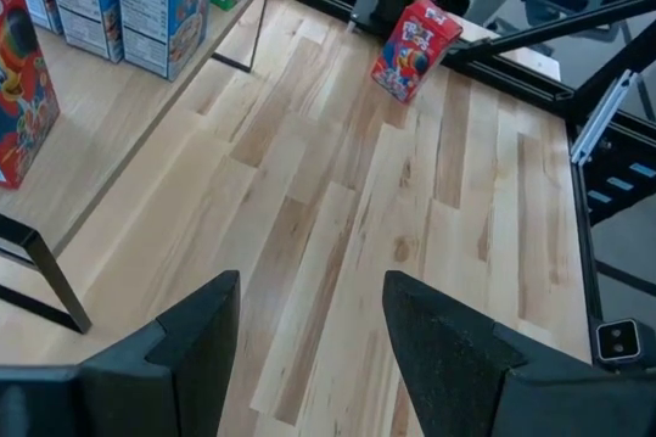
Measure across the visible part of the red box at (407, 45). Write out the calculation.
Real span ~ 7.5 cm
Edges: (392, 33), (433, 65)
Span in the image = sqrt((433 - 392)**2 + (65 - 33)**2) = 52 px
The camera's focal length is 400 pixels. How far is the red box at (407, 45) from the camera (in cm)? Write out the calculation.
Distance = focal length * real span / span in the image = 400 * 7.5 / 52 = 57.7 cm
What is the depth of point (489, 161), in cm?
59.4
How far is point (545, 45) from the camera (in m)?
0.80
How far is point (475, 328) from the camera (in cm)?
7.2
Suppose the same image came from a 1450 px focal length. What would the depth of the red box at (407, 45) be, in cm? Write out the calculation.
Distance = focal length * real span / span in the image = 1450 * 7.5 / 52 = 209.1 cm
